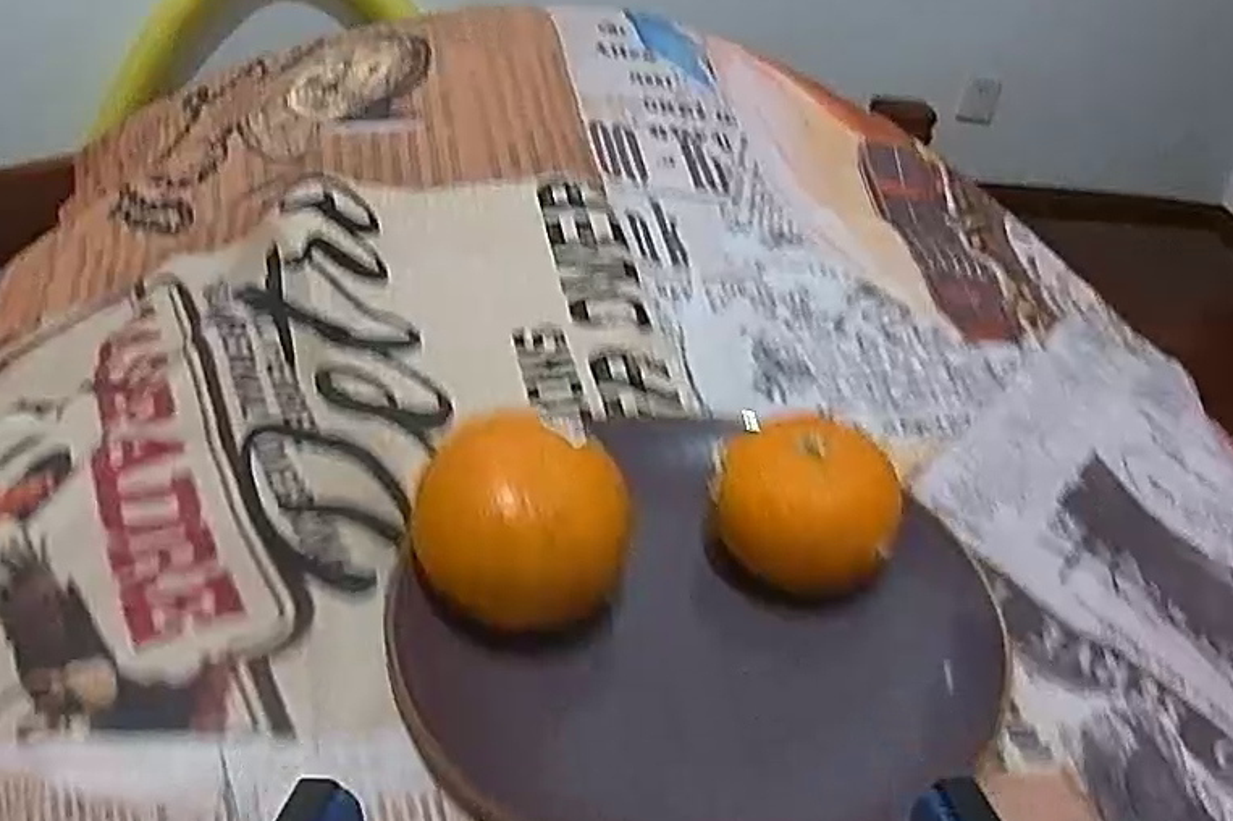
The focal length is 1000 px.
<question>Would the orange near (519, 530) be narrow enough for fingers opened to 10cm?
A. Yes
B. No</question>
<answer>A</answer>
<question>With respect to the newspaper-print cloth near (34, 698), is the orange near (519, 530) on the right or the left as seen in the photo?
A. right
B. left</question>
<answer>A</answer>
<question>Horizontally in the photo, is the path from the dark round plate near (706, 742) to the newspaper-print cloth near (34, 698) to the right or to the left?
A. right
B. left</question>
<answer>B</answer>
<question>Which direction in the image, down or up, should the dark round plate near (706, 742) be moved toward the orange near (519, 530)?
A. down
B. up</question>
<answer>B</answer>
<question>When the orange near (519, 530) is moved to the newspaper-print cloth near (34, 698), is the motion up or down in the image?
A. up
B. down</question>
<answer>B</answer>
